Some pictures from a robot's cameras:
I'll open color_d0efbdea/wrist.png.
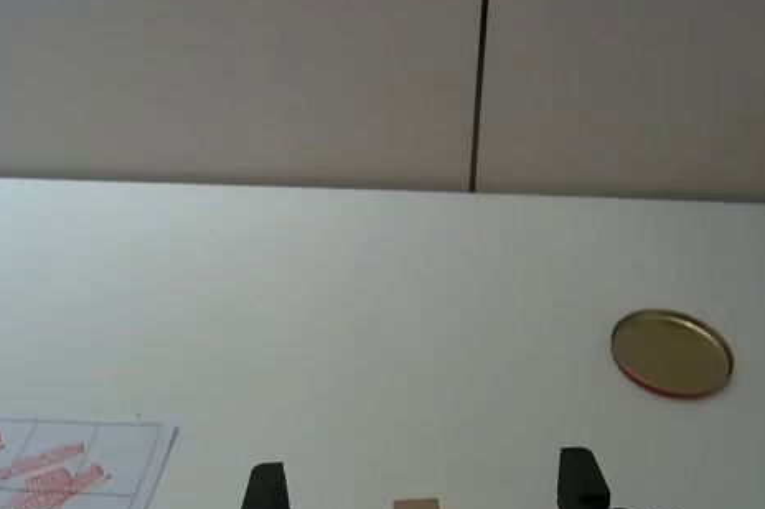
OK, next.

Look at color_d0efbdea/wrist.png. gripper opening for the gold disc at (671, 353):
6 cm
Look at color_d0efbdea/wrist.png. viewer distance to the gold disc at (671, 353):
35 cm
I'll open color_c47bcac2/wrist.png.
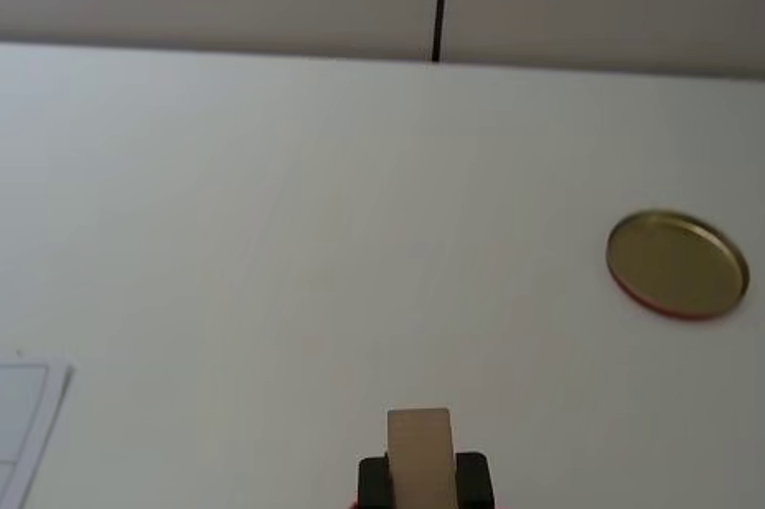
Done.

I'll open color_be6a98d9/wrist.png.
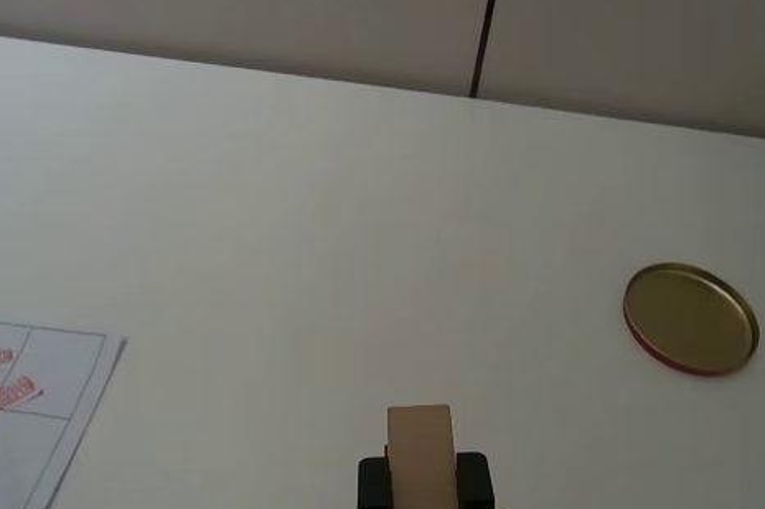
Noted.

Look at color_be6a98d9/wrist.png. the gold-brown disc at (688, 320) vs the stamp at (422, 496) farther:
the gold-brown disc
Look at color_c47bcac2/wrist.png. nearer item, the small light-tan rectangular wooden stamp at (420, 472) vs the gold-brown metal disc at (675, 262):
the small light-tan rectangular wooden stamp
